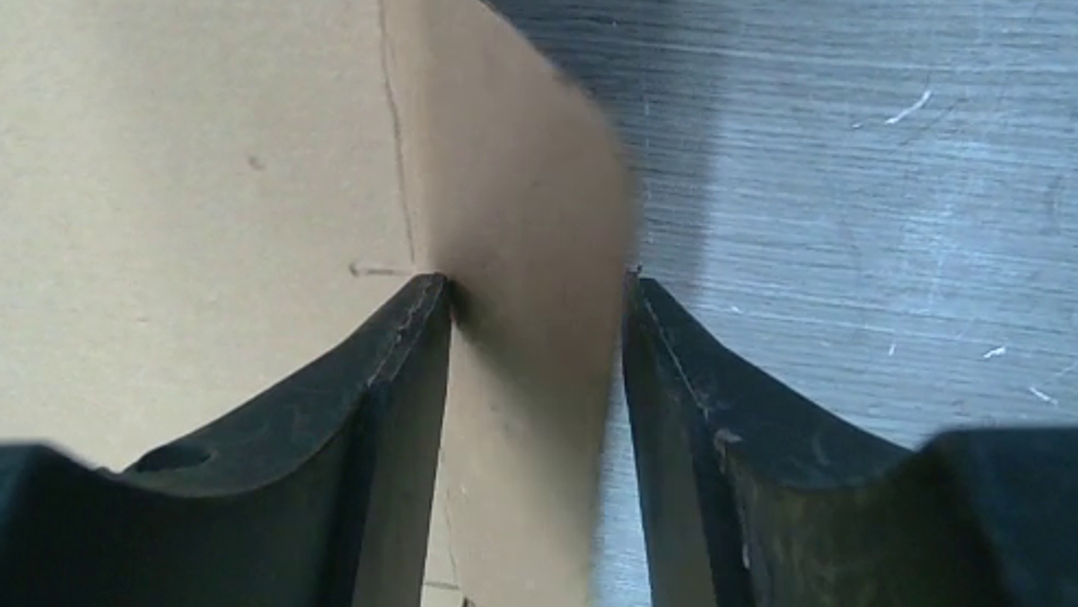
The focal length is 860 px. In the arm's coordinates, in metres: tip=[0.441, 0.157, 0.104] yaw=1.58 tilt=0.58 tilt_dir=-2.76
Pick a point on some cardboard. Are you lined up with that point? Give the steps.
Cardboard: pixel (174, 106)
Spot straight below the gripper: (609, 143)
Offset right in the image ≈ -0.129 m
Offset up in the image ≈ 0.005 m
Image right, in the arm's axes = (cos(yaw), sin(yaw)) = (cos(1.58), sin(1.58)) = (-0.009, 1.000)
Image up, in the arm's axes = (-sin(yaw), cos(yaw)) = (-1.000, -0.009)
Move = offset right × image right + offset up × image up = -0.129 × (-0.009, 1.000) + 0.005 × (-1.000, -0.009) = (-0.004, -0.129) m
Goal = tip + move = (0.441, 0.157) + (-0.004, -0.129) = (0.437, 0.028) m
Distance to move = √((-0.004)² + (-0.129)²) = 0.129 m
Lined up (within 0.02 m)? 0.129 ≥ 0.02, so no
